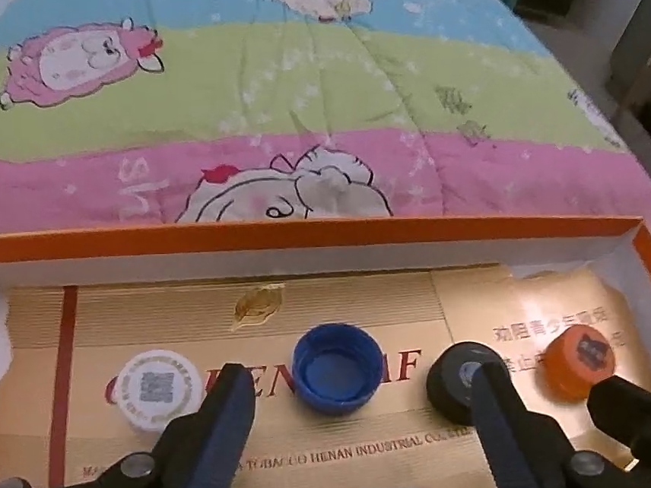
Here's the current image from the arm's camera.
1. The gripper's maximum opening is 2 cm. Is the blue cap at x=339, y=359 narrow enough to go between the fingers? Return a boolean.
False
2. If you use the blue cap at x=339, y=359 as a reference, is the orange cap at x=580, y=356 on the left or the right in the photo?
Right.
